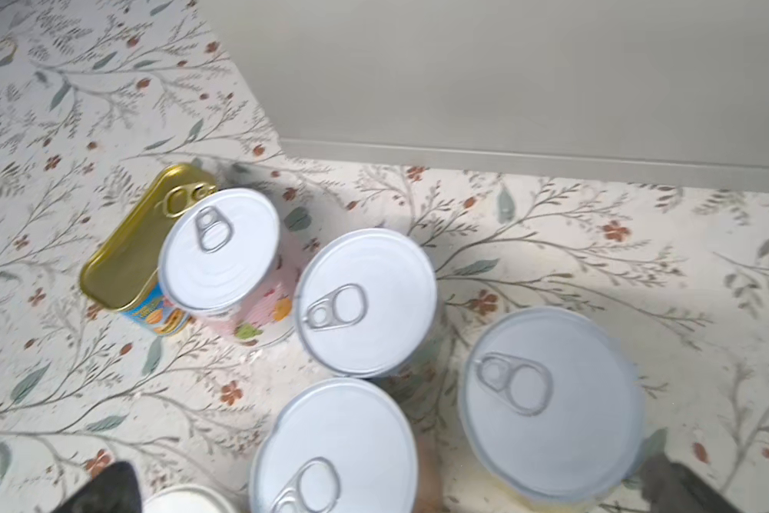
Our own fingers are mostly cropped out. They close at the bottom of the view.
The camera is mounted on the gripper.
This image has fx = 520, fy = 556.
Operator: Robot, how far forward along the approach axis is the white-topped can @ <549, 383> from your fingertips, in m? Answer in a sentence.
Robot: Along where the gripper points, the separation between its tips and the white-topped can @ <549, 383> is 0.102 meters.
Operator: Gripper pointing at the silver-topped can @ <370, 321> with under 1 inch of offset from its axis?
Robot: nope
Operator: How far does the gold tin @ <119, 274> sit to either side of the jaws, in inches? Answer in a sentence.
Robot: Lining my fingers up with the gold tin @ <119, 274> takes a sideways move of 6.7 inches to the left.
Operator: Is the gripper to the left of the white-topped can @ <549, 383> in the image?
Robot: yep
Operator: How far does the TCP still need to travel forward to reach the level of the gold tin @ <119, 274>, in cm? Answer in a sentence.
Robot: Moving straight along its axis, the tool tip reaches the level of the gold tin @ <119, 274> after 21.0 centimeters.
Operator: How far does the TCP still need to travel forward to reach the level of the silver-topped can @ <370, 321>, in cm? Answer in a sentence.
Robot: In the pointing direction, the distance still to close between the jaws and the silver-topped can @ <370, 321> is 14.1 centimeters.
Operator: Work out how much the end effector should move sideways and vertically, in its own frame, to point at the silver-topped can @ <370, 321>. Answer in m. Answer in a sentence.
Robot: The in-plane displacement from the gripper axis to the silver-topped can @ <370, 321> amounts to 0.011 meters to the left and 0.080 meters down.
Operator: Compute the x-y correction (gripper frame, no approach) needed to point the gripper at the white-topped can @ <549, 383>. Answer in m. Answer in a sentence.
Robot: Aligning the claw with the white-topped can @ <549, 383> in the gripper's own frame takes 0.068 meters to the right and 0.080 meters down.
